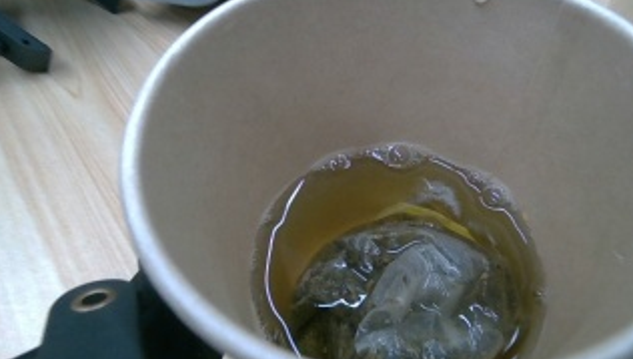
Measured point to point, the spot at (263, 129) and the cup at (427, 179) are 5.8 centimeters apart.
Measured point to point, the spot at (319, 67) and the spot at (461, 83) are 3.9 centimeters apart.
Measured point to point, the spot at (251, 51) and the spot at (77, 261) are 13.1 centimeters apart.
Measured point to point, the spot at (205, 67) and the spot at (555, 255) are 8.9 centimeters apart.
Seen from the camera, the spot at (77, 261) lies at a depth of 18.0 centimeters.
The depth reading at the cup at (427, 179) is 13.9 centimeters.
